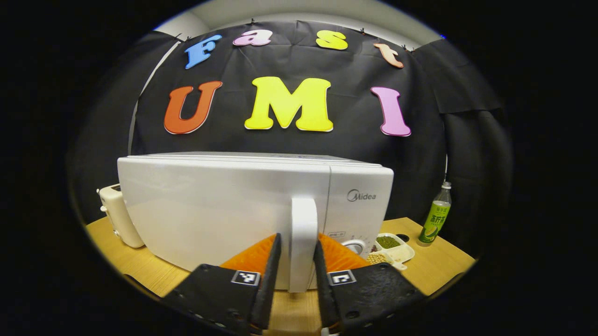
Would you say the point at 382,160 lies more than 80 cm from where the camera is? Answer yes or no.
no
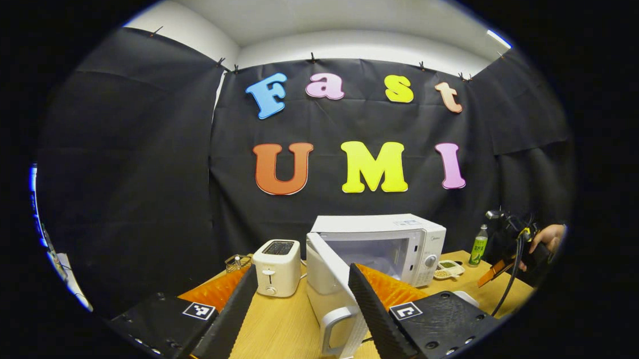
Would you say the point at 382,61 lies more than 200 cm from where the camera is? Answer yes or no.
no
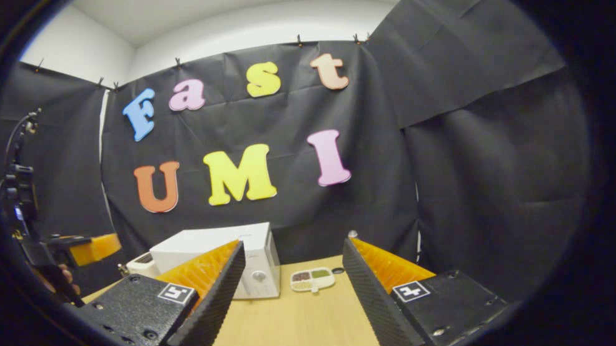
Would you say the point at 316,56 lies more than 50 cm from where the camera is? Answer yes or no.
yes
